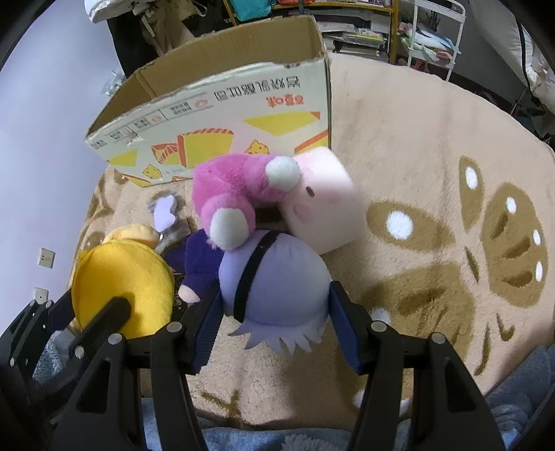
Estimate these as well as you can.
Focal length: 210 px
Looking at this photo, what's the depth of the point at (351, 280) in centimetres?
16.5cm
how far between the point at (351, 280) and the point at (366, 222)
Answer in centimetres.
5.2cm
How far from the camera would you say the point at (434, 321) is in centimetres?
13.6cm
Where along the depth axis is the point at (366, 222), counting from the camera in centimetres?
17.7cm
